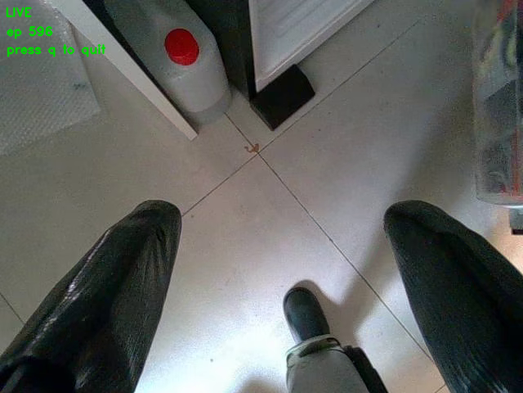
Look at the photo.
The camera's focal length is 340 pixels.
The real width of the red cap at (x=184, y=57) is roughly 43 mm.
